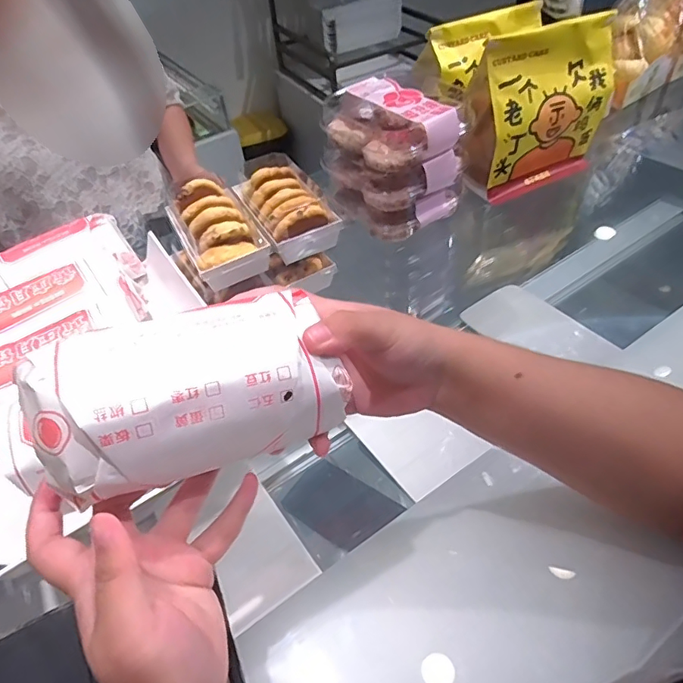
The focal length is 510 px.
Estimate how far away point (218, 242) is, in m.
0.503
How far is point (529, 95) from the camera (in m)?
0.629
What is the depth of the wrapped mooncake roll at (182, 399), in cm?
25.6
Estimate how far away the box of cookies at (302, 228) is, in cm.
55.3
